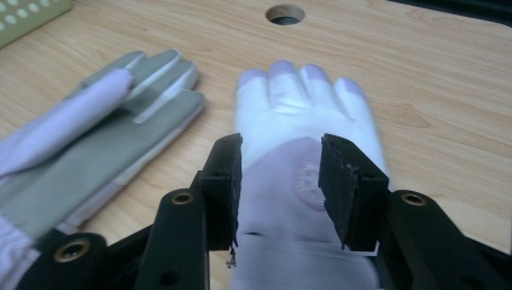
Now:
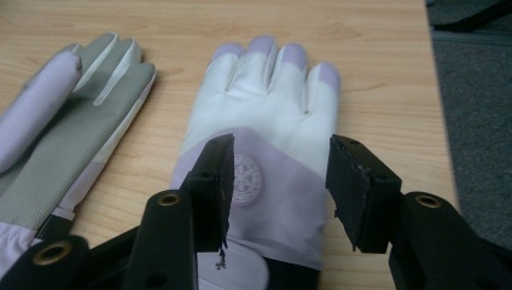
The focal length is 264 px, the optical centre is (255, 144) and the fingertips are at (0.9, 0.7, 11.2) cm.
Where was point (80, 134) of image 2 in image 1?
[111, 150]
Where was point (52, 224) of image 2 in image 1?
[53, 237]
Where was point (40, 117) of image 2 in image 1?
[87, 120]
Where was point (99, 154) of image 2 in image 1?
[122, 175]
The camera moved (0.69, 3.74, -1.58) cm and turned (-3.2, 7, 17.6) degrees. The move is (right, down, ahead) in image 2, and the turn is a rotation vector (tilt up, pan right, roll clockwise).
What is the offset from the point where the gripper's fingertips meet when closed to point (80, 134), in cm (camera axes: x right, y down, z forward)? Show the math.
Same point in image 1: (111, 150)
Lens distortion: small
With the camera's turn undone = (111, 150) rotated by (3.2, -7, -17.6) degrees = (74, 187)
Parallax in y = 187 - 134 = 53 px
Pixels from centre = 187 - 144 = 43 px
Depth = (focal length * move down - pixels from centre * move ahead) / parallax = (264 * 3.74 - 43 * (-1.58)) / 53 = (987.36 - (-67.94)) / 53 = 1055.3 / 53 = 19.9 cm
Right of the camera ≈ -13.4 cm
Down from the camera ≈ -0.8 cm
Offset = (right, down, depth) - fingertips = (-13.4, -0.8, 19.9) - (0.9, 0.7, 11.2) = (-14.3, -1.5, 8.7) cm
Between the fingers? no
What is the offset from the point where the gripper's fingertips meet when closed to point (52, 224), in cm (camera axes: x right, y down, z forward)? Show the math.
Same point in image 1: (53, 237)
Lens distortion: small
With the camera's turn undone = (53, 237) rotated by (3.2, -7, -17.6) degrees = (43, 295)
Parallax in y = 295 - 224 = 71 px
Pixels from centre = 295 - 144 = 151 px
Depth = (focal length * move down - pixels from centre * move ahead) / parallax = (264 * 3.74 - 151 * (-1.58)) / 71 = (987.36 - (-238.58)) / 71 = 1225.94 / 71 = 17.3 cm
Right of the camera ≈ -13.5 cm
Down from the camera ≈ 5.3 cm
Offset = (right, down, depth) - fingertips = (-13.5, 5.3, 17.3) - (0.9, 0.7, 11.2) = (-14.4, 4.6, 6.1) cm
Between the fingers? no
